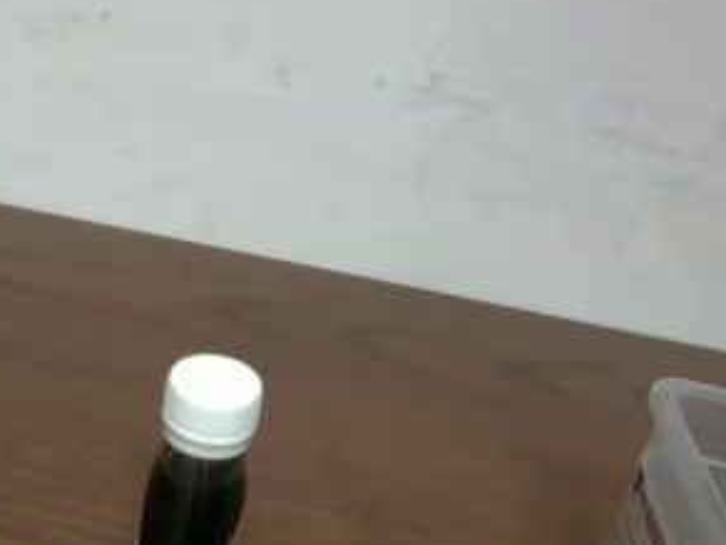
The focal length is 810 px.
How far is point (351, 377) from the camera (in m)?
0.491
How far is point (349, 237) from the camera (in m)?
0.593
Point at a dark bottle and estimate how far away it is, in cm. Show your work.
Pixel: (195, 503)
Endpoints: (146, 504), (236, 521)
Size in the image = √((236 − 146)² + (521 − 504)²) = 92 px
Actual size ≈ 2.9 cm
Distance from the camera = focal length × actual size / size in the image = 810 × 2.9 / 92 = 25.5 cm
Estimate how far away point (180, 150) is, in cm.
57.0
